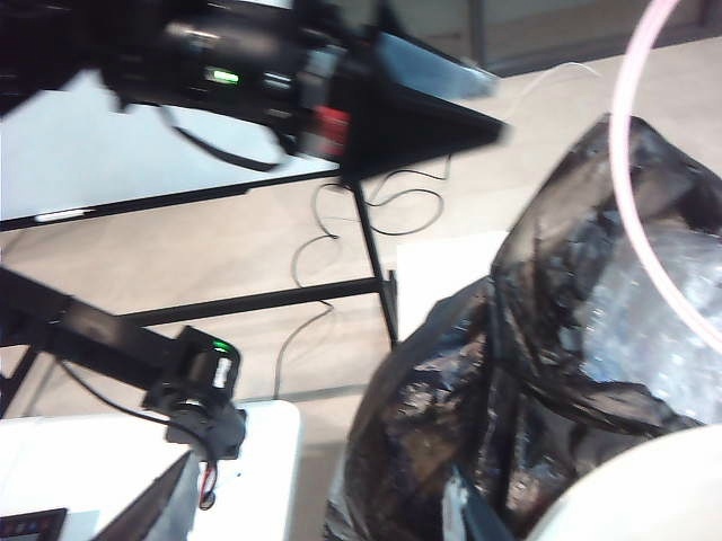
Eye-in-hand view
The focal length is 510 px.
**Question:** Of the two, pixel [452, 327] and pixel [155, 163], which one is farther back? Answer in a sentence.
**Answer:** When pixel [452, 327] and pixel [155, 163] are compared by camera distance, the farther is pixel [155, 163].

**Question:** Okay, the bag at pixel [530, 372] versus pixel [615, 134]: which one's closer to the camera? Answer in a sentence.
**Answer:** Weighing the bag at pixel [530, 372] against pixel [615, 134] for camera distance, the nearer is pixel [615, 134].

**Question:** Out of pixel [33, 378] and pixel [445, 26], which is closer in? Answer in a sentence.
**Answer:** When pixel [33, 378] and pixel [445, 26] are compared by distance to the camera, the closer is pixel [33, 378].

